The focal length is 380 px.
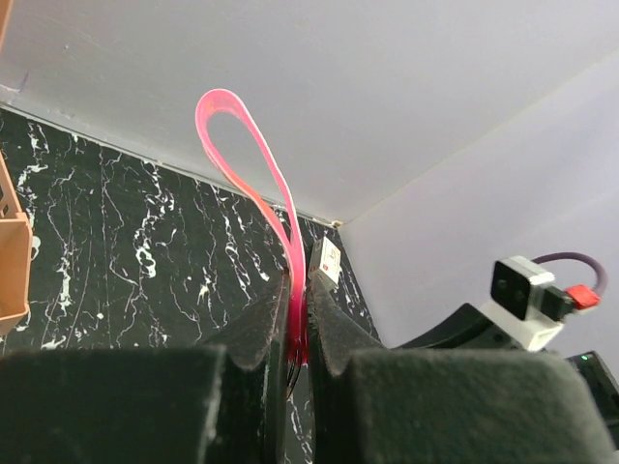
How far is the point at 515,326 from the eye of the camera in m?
0.304

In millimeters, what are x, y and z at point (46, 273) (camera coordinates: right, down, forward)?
(-257, 39, 377)

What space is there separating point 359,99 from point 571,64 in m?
0.447

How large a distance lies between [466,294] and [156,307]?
0.621 metres

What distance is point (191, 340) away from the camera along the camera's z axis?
18.32 inches

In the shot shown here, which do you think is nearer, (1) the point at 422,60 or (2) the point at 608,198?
(1) the point at 422,60

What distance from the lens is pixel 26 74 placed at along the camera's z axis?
1.469ft

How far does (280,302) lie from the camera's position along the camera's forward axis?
110 mm

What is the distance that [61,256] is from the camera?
0.398 m

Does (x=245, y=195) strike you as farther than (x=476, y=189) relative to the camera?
No

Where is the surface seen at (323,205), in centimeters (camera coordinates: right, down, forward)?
(5.0, -7.0, 91.5)

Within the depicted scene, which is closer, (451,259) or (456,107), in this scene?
(456,107)

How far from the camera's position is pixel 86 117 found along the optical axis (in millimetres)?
515

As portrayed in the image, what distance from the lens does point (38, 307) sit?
0.355m

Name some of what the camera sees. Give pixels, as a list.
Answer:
- keyring (218, 94)

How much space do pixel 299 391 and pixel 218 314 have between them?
0.169 metres

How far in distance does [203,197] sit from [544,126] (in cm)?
69.3

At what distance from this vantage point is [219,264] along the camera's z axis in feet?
1.887
